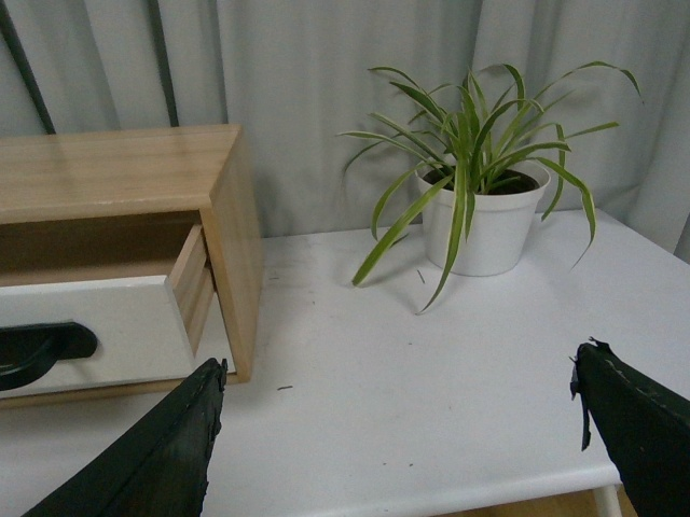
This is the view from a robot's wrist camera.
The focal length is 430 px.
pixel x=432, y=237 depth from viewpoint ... 64 cm.
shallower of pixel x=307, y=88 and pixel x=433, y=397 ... Pixel x=433, y=397.
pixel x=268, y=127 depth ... 63 cm.
